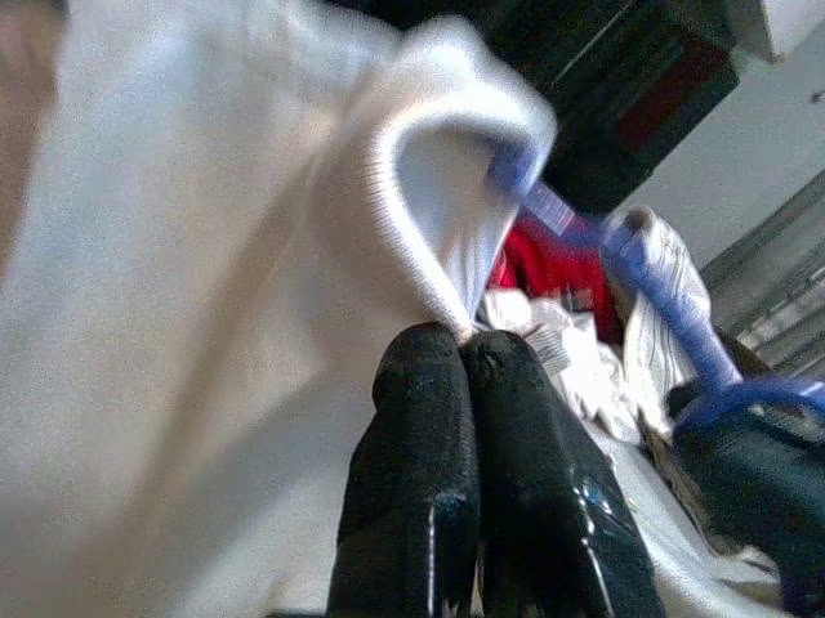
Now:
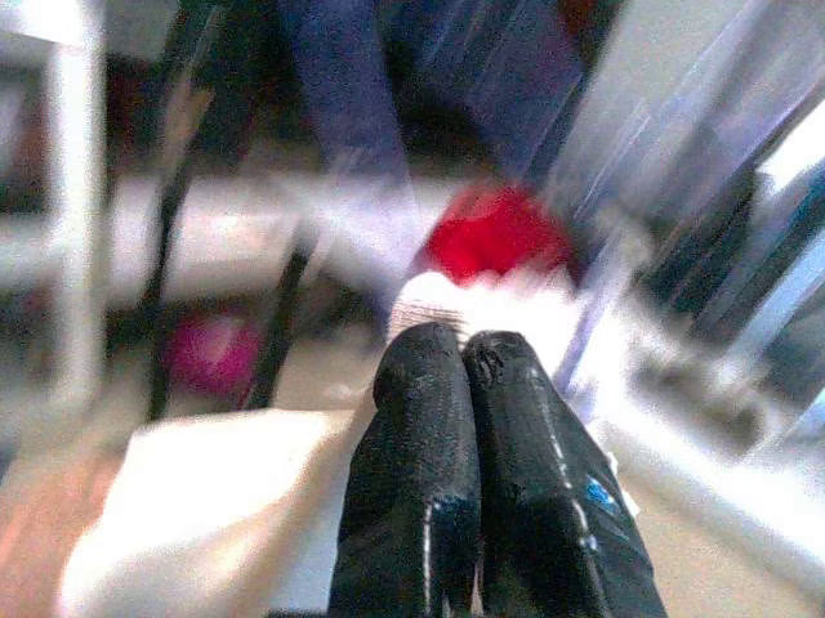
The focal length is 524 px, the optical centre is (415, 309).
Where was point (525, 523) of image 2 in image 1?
on the gripper
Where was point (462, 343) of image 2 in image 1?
on the gripper
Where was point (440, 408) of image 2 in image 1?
on the gripper
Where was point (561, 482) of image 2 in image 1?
on the gripper
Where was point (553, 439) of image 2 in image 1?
on the gripper
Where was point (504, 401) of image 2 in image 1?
on the gripper
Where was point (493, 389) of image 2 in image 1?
on the gripper
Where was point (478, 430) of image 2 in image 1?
on the gripper
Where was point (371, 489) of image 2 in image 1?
on the gripper
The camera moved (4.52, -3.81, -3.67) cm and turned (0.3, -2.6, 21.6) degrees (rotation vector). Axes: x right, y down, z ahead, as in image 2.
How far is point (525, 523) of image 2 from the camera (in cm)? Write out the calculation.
Same point in image 1: it moves with the camera, so can't triangulate
Depth by eye: about 5.8 cm
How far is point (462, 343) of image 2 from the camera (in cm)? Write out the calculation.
Same point in image 1: it moves with the camera, so can't triangulate
Depth by eye: about 9.1 cm
